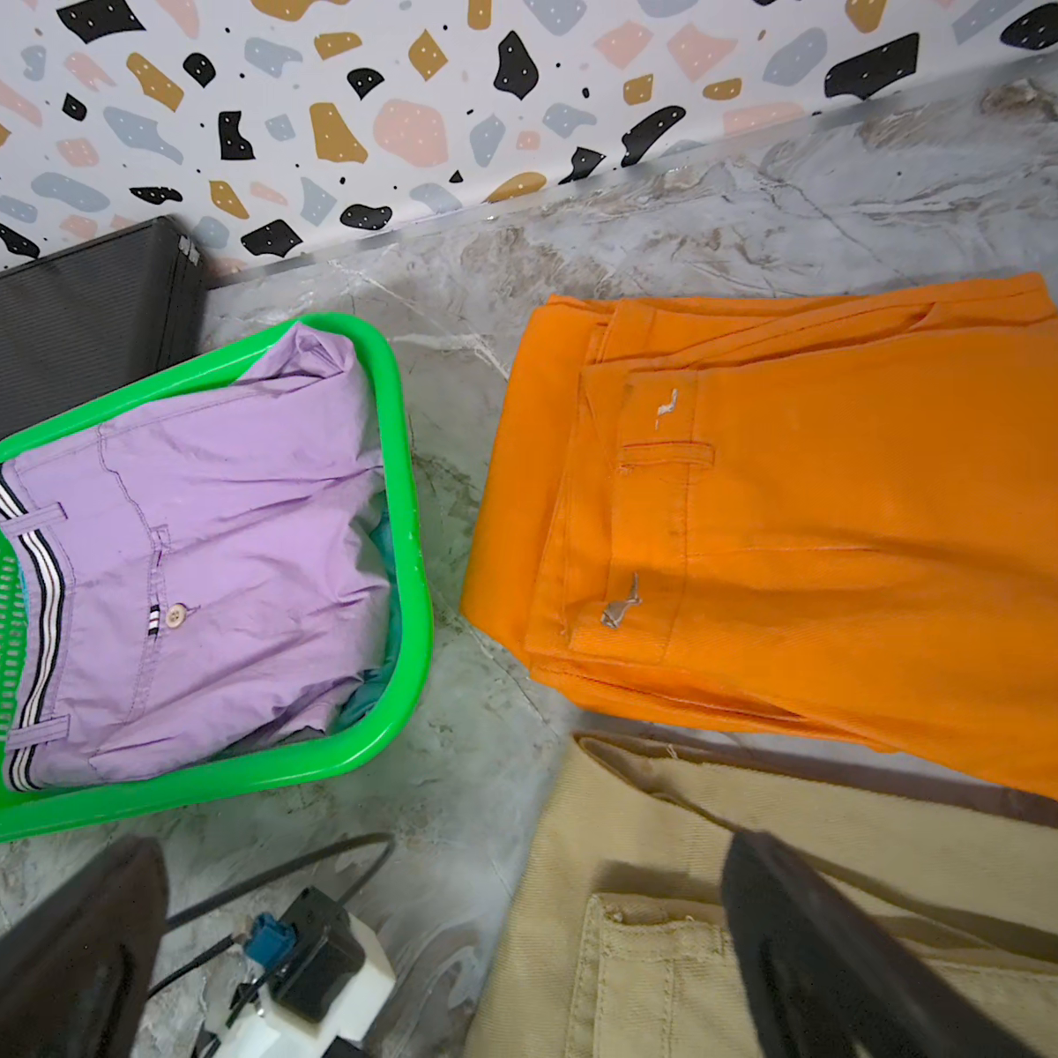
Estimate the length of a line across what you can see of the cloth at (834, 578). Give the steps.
Real span ≈ 24.3 cm
Edges: (799, 734), (901, 291)
Apparent span = √((901 − 799)² + (734 − 291)²) = 455 px
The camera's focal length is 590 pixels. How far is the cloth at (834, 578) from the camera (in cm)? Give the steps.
Distance = focal length × real span ÷ apparent span = 590 × 24.3 ÷ 455 = 31.5 cm
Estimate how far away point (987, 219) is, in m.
0.36
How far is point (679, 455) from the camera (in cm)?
34.6
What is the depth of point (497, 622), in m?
0.35
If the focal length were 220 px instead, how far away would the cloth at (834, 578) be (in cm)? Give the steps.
Distance = focal length × real span ÷ apparent span = 220 × 24.3 ÷ 455 = 11.7 cm
